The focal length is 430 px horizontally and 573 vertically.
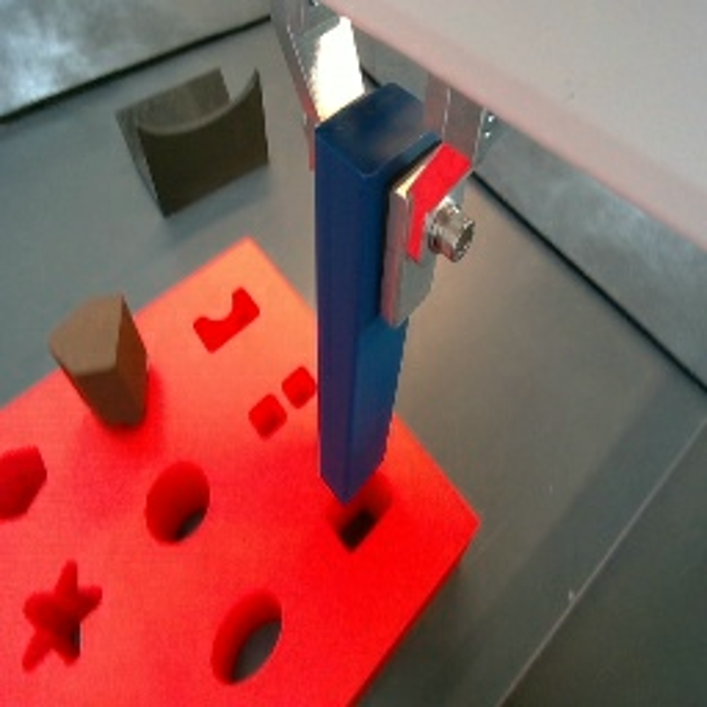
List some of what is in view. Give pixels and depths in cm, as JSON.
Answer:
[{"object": "board", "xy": [117, 487], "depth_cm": 24.4}, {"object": "block", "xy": [360, 346], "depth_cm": 15.2}]

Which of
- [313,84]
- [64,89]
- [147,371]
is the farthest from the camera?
[64,89]

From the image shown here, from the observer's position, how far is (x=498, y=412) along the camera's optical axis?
1.072 feet

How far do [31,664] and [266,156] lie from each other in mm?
378

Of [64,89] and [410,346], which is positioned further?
[64,89]

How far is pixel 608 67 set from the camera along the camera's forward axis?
61mm

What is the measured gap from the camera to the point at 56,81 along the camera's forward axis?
1.670 ft

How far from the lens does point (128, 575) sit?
22.2cm

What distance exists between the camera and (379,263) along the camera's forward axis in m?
0.134

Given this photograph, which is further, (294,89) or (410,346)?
(294,89)

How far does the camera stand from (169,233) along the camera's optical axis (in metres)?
0.415

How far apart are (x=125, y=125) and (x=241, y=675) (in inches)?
16.31

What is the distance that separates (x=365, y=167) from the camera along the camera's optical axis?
0.375 ft

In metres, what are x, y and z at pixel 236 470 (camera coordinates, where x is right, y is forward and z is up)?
(-0.063, 0.250, -0.050)

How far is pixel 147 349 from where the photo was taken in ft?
0.947

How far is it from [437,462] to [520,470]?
5.9 centimetres

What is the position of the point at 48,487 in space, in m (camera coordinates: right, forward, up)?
(-0.169, 0.244, -0.056)

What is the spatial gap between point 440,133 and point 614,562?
0.849 feet
